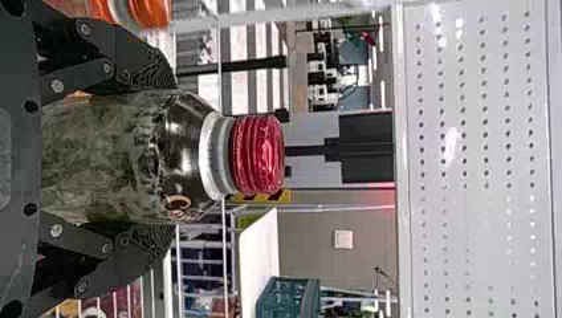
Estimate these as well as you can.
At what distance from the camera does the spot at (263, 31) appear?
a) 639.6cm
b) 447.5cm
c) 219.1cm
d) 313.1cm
b)
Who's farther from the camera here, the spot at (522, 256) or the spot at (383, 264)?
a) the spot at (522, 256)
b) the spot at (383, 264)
b)
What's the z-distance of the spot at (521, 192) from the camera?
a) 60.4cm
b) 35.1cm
b)
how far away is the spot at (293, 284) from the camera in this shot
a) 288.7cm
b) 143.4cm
b)
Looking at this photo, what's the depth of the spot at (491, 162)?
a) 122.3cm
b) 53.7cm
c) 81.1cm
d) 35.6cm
d)
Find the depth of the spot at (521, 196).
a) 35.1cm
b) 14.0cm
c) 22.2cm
a)
